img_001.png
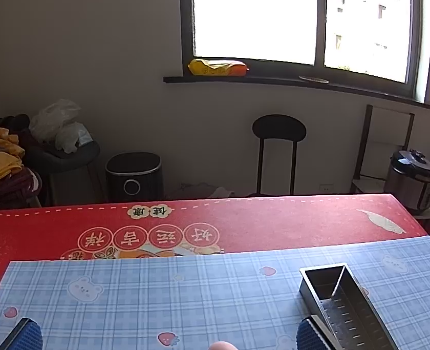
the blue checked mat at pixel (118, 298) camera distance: 0.46 metres
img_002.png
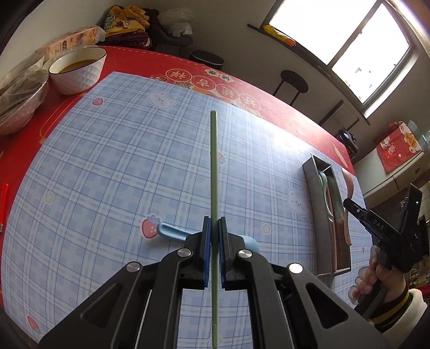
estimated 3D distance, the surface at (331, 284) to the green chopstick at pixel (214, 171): 0.36 metres
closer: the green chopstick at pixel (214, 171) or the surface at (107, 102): the green chopstick at pixel (214, 171)
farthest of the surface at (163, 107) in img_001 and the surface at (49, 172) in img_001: the surface at (163, 107) in img_001
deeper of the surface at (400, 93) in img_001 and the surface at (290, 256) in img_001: the surface at (400, 93) in img_001
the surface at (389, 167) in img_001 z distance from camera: 1.43 metres
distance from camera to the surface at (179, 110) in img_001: 1.37 metres
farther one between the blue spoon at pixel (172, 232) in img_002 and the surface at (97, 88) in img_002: the surface at (97, 88) in img_002
